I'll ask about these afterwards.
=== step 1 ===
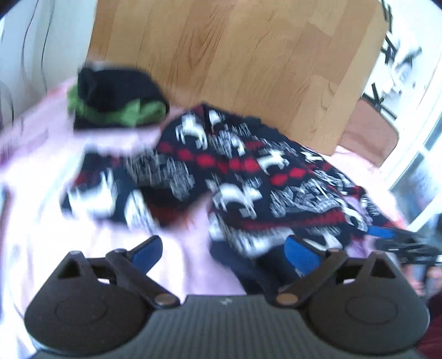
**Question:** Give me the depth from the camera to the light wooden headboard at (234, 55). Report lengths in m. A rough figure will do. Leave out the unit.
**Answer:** 0.41

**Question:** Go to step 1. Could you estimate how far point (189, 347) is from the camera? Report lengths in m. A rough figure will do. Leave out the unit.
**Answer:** 0.04

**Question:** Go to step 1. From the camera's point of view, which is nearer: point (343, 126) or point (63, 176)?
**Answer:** point (63, 176)

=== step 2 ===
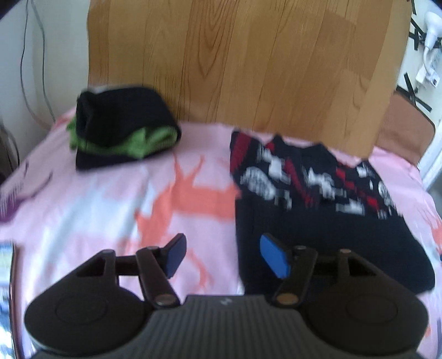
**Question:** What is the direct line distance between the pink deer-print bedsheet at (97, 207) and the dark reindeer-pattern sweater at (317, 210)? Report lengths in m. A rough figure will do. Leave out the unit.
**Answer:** 0.28

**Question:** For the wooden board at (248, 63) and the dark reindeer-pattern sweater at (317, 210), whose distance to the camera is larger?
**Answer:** wooden board

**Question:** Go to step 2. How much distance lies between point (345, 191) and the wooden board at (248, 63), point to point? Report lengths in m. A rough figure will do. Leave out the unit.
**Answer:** 0.31

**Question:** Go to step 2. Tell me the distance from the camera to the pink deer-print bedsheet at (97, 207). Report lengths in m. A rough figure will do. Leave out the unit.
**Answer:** 0.22

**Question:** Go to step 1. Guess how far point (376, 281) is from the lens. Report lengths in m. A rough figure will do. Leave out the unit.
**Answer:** 0.06

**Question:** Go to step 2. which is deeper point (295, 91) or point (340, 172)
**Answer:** point (295, 91)

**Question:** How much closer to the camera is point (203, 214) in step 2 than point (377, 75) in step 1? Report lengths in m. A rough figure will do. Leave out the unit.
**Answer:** 0.19

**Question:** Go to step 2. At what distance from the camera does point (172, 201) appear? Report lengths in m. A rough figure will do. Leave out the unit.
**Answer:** 0.25

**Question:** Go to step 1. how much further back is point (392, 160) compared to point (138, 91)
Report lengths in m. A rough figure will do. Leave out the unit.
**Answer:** 0.33

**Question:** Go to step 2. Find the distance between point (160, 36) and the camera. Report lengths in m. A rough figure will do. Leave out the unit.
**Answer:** 0.32

